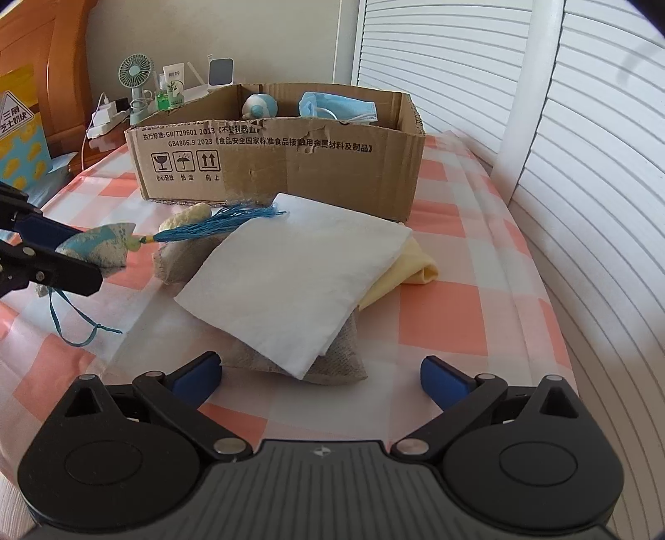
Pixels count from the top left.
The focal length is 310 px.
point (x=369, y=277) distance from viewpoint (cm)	15.6
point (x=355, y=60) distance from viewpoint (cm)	81.7
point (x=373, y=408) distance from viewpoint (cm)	13.6
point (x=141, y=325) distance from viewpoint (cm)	16.3
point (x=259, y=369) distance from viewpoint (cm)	13.4
